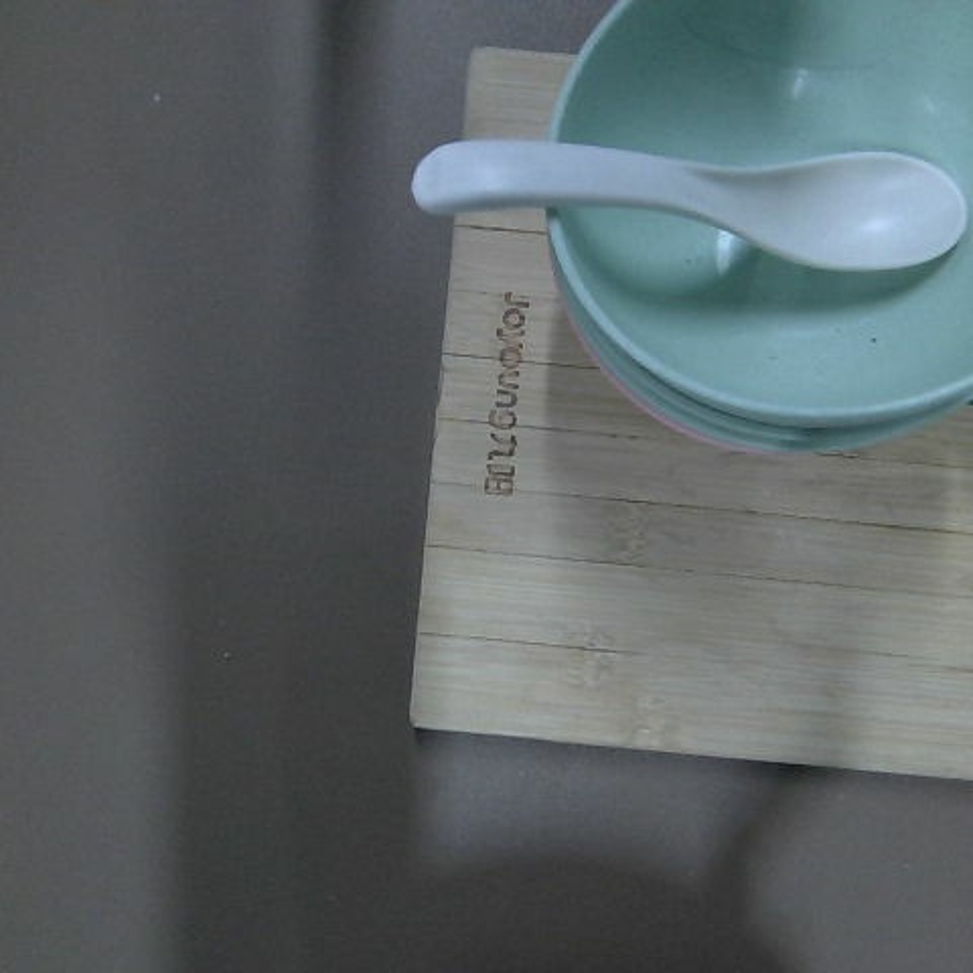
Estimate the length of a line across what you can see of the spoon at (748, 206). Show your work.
True size ~ 15.0 cm
Opposite edges: (414, 196), (965, 214)
Size in the image = sqrt((965 - 414)**2 + (214 - 196)**2) = 551 px
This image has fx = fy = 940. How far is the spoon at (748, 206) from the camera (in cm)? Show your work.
Distance = focal length * true size / size in the image = 940 * 15.0 / 551 = 25.6 cm
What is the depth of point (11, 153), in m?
0.339
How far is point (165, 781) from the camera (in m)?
0.340
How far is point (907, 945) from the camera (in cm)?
33.4
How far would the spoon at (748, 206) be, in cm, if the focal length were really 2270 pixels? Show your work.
Distance = focal length * true size / size in the image = 2270 * 15.0 / 551 = 61.8 cm
